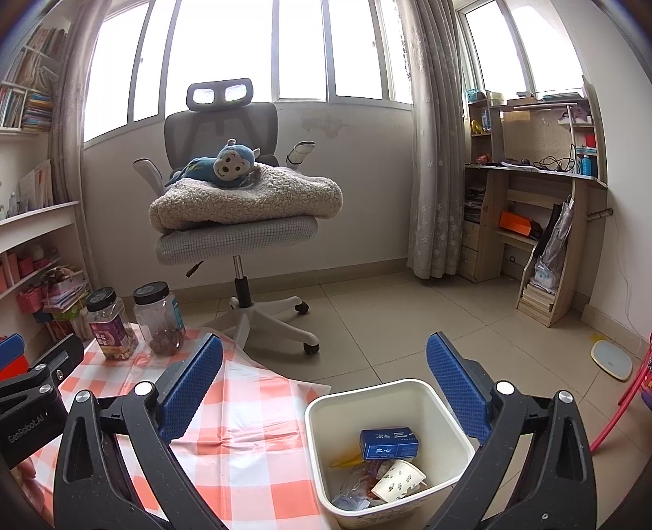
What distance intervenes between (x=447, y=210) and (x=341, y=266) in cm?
71.2

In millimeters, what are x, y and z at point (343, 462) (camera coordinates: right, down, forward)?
(39, 439, 436)

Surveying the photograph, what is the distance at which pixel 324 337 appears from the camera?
3.309 feet

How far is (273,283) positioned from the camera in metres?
1.452

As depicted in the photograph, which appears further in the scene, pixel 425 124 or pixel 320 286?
pixel 320 286

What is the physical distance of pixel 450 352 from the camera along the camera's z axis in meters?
0.090

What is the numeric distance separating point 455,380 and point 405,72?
1.866m

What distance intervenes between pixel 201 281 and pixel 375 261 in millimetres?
1069

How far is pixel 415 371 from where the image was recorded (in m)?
0.775

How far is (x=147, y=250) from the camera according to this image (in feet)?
3.866

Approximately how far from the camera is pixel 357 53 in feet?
3.787

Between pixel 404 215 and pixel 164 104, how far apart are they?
64.17 inches

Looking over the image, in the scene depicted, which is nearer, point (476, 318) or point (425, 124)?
point (476, 318)

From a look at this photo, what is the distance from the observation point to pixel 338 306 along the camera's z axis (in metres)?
1.249

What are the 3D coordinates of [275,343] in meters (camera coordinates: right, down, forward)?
(-0.205, 0.311, 0.976)

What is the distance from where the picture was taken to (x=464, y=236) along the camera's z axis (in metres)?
1.388
